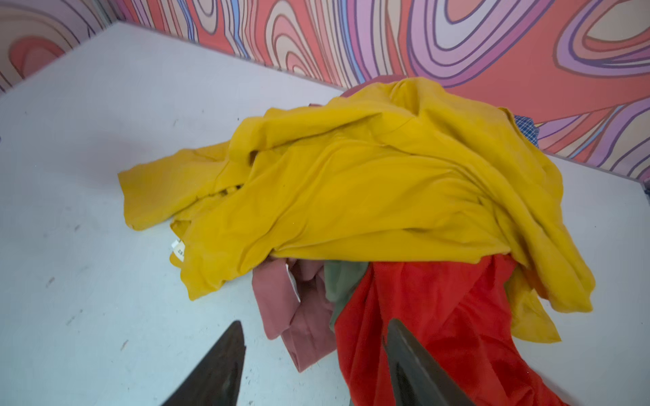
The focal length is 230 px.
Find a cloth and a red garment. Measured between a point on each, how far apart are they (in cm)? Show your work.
Cloth: at (452, 188), depth ~ 19.3 cm
Red garment: at (448, 299), depth ~ 17.7 cm
Gap across the image ~ 8.3 cm
Depth gap = 19.3 - 17.7 = 1.6 cm
Total distance = sqrt(gap across the image**2 + depth gap**2) = sqrt(8.3**2 + 1.6**2) = 8.5 cm
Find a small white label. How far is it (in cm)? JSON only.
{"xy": [177, 246], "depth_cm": 28.2}
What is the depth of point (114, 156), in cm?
35.7
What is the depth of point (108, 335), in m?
0.25
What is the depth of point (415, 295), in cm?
17.2
